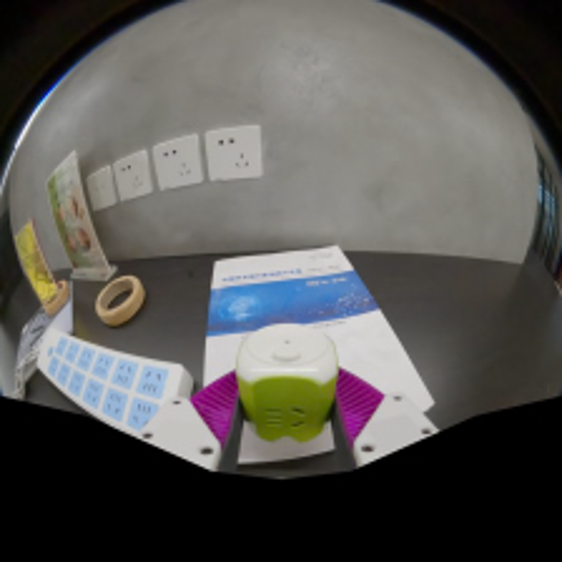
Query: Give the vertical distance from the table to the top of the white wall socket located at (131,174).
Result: 221 millimetres.
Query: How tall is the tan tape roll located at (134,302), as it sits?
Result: 24 millimetres.
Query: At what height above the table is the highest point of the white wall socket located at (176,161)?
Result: 220 millimetres.
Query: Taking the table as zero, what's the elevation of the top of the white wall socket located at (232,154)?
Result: 221 millimetres.
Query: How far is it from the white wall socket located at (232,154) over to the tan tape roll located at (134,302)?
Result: 276 millimetres.
